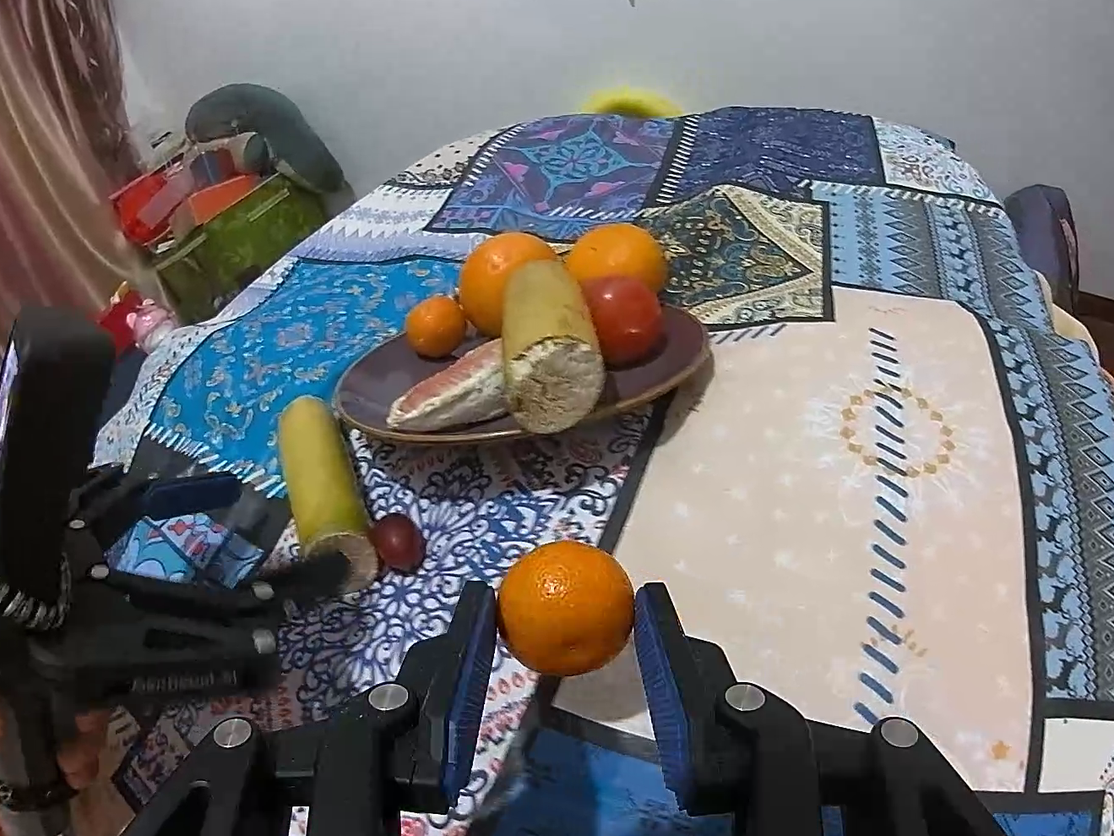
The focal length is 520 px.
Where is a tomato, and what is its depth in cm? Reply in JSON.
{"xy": [624, 308], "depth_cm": 24.3}
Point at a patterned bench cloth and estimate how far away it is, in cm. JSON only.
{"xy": [892, 494], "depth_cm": 17.3}
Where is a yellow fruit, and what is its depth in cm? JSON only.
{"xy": [567, 593], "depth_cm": 11.3}
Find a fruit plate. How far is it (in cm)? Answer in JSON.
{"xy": [366, 391], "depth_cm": 26.8}
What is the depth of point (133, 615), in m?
0.107
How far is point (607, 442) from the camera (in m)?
0.224
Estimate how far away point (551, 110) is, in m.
1.089
